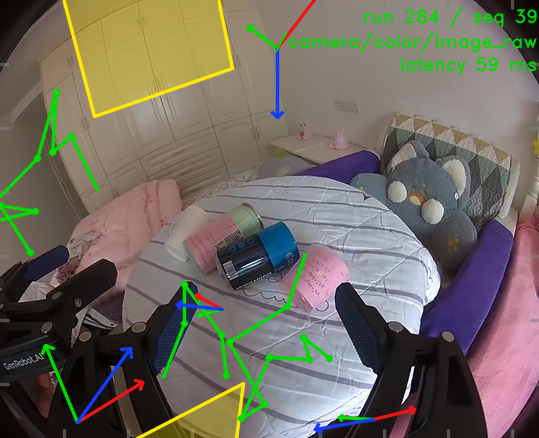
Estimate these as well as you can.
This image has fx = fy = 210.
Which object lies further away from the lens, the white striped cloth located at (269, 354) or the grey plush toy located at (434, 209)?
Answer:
the grey plush toy
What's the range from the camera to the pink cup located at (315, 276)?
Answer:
22.9 cm
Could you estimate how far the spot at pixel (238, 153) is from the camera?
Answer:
206.1 cm
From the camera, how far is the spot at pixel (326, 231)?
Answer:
35.9 cm
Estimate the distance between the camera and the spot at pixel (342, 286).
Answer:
10.4 cm
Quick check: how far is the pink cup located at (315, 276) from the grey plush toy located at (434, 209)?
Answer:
65.3 cm
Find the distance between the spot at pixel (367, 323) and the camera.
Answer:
7.4 cm
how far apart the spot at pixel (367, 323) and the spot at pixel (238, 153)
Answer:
218.8 cm
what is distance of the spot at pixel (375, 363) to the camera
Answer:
6.0 cm
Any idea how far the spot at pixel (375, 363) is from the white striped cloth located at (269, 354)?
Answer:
18.2 cm
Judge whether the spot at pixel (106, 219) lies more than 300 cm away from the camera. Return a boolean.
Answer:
false
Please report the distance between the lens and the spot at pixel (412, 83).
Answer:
67.1 cm
